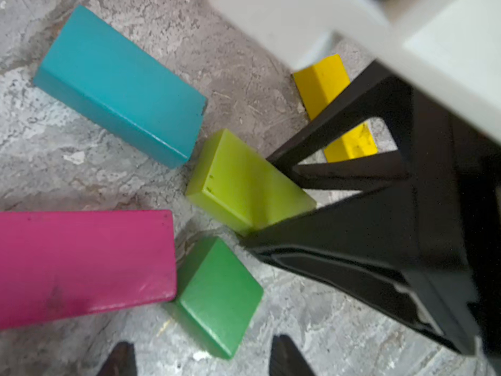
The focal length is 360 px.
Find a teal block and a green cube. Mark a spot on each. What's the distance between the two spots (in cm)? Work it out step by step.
Teal block: at (97, 72), depth ≈ 12.3 cm
Green cube: at (214, 306), depth ≈ 12.9 cm
Gap in the image plane ≈ 8.7 cm
Depth gap = 12.9 − 12.3 = 0.6 cm
Distance = √(gap in the image plane² + depth gap²) = √(8.7² + 0.6²) = 8.7 cm
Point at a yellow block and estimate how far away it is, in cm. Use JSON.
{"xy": [321, 88], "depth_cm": 19.4}
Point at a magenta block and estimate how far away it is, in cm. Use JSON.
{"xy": [58, 264], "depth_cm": 10.2}
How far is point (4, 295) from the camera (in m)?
0.094
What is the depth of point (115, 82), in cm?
12.6
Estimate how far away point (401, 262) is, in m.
0.082
